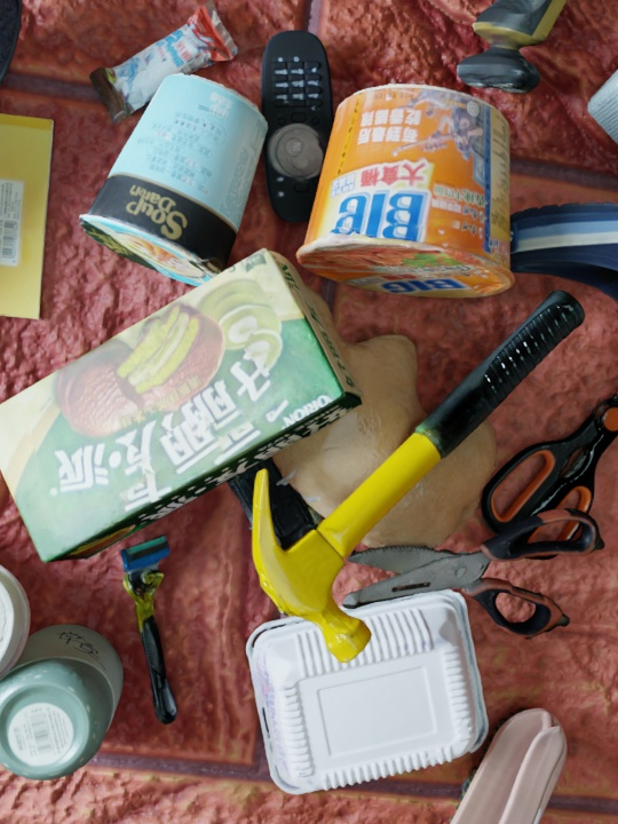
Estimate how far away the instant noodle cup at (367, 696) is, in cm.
78.6
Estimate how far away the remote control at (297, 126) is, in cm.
76.4
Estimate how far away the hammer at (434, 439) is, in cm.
71.3
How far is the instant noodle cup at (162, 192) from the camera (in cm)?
72.5
